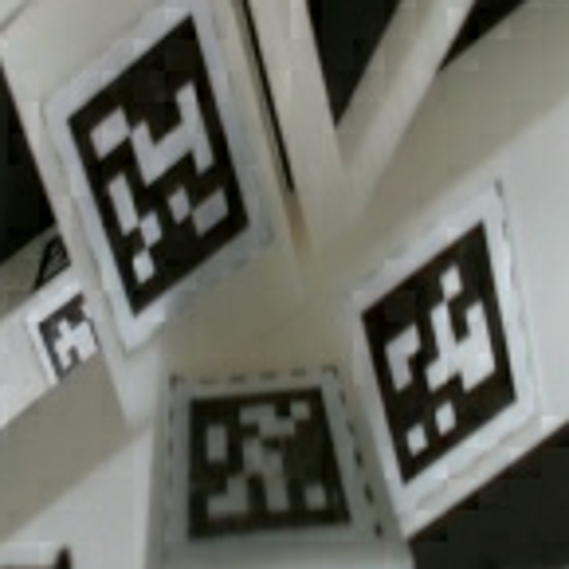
- estimated depth of the spot at (378, 366): 10.2cm
- the spot at (84, 370)–the spot at (378, 366) distance: 5.8cm
- nearest pick (the spot at (84, 370), the spot at (296, 72)): The spot at (296, 72)
- camera depth of the spot at (355, 80): 19.0cm
- the spot at (174, 49) depth value: 8.7cm
- camera-to-spot at (410, 182) distance: 10.3cm
- the spot at (413, 107) depth (from camera): 10.2cm
